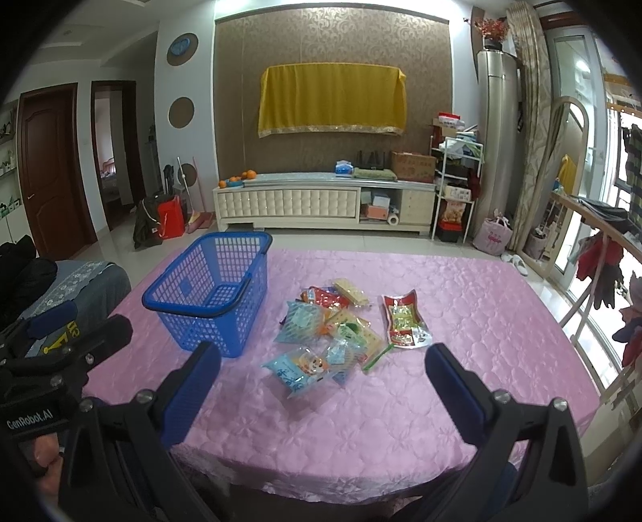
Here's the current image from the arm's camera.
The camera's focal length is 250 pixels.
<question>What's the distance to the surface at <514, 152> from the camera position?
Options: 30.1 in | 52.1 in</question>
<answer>52.1 in</answer>
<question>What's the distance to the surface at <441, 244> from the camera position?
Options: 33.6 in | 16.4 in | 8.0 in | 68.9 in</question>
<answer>68.9 in</answer>
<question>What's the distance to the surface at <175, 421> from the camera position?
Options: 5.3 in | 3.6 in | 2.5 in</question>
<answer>2.5 in</answer>
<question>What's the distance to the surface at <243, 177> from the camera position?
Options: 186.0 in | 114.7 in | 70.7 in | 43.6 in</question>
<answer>70.7 in</answer>
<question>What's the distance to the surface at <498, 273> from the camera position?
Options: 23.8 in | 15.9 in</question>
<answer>23.8 in</answer>
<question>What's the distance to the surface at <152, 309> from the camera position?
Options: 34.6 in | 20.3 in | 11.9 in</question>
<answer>11.9 in</answer>
